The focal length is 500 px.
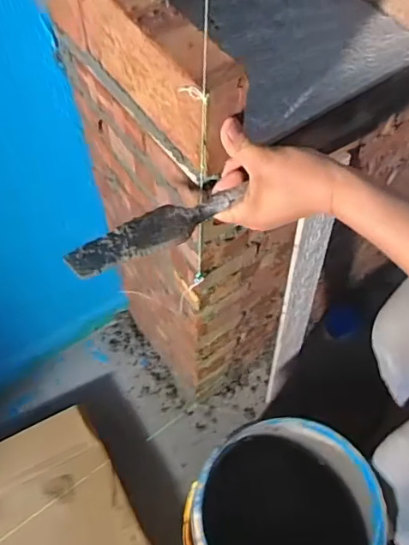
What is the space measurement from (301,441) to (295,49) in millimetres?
704

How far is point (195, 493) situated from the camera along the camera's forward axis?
0.869 metres

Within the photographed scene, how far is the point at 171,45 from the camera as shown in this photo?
44.1 centimetres

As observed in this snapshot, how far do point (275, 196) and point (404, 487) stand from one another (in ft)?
1.938

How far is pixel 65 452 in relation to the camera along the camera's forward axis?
1.133 metres

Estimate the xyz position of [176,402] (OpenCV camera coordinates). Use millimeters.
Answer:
(-72, 328, 1243)

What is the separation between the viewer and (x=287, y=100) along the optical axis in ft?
1.884

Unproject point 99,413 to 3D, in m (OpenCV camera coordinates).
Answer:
(-0.258, 0.349, 1.214)

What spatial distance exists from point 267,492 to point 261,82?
2.866ft

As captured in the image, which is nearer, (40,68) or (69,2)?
(69,2)

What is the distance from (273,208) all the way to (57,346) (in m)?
0.937

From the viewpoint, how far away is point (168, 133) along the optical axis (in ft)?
1.684

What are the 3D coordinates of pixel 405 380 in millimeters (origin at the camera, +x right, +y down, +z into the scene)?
(366, 200, 915)

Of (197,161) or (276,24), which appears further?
(276,24)

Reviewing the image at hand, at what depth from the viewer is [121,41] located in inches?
19.48

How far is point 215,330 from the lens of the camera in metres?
0.913

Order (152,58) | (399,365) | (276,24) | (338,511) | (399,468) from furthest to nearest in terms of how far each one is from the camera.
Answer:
1. (338,511)
2. (399,365)
3. (399,468)
4. (276,24)
5. (152,58)

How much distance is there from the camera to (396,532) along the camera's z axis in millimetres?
819

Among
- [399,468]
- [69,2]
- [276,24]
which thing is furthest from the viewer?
[399,468]

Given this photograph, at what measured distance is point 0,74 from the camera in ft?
2.682

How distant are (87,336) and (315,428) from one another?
2.165 feet

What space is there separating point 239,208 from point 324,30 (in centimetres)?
33.3

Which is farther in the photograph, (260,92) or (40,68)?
(40,68)
